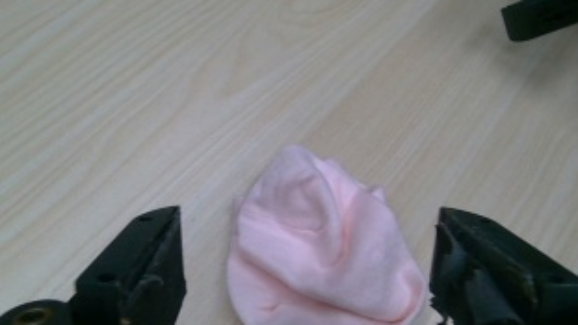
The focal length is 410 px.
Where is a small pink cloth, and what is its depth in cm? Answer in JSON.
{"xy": [328, 283], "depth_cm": 18.1}
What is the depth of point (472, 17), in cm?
28.4
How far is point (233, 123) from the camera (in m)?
0.225
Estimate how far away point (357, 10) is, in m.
0.277
